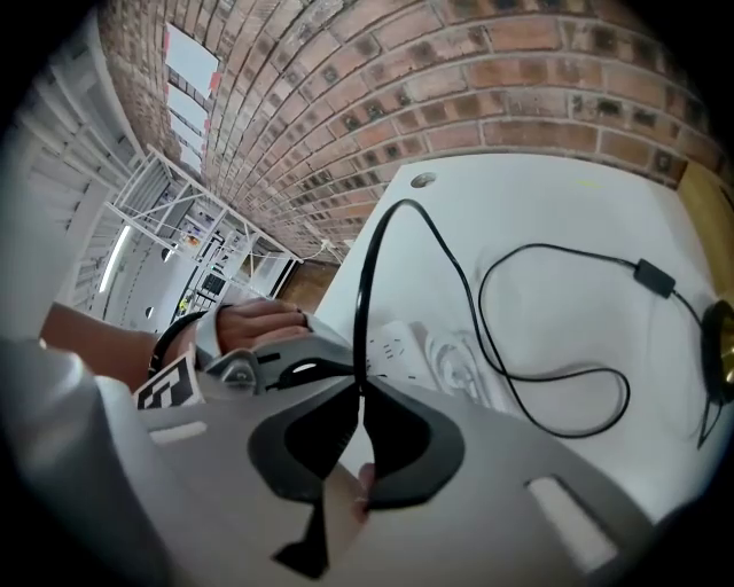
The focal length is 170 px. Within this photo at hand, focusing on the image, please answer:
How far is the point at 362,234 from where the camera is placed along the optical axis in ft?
1.143

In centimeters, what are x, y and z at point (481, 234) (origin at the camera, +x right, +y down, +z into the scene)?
(16.3, -8.0, 21.1)

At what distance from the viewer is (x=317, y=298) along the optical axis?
1.574 m

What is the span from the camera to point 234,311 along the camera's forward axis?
0.449ft

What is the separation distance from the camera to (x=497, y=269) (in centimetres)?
18.1

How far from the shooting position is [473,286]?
0.190 m

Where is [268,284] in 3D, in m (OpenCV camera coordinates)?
(-1.144, -0.077, 1.911)

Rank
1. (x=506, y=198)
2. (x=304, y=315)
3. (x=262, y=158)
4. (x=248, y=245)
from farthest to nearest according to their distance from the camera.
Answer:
(x=248, y=245)
(x=262, y=158)
(x=506, y=198)
(x=304, y=315)

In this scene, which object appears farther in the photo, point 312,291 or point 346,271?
point 312,291

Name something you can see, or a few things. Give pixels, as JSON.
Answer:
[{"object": "small inline switch", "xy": [653, 278]}]

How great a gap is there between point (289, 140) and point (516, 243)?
2.274 ft

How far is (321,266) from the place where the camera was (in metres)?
1.756

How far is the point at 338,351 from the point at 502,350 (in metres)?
0.164

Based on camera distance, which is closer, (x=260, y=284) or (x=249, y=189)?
(x=249, y=189)

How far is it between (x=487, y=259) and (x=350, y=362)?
0.205 metres

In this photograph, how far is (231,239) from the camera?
1973 millimetres

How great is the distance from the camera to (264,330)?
0.423 ft

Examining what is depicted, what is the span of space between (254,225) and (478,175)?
1871mm
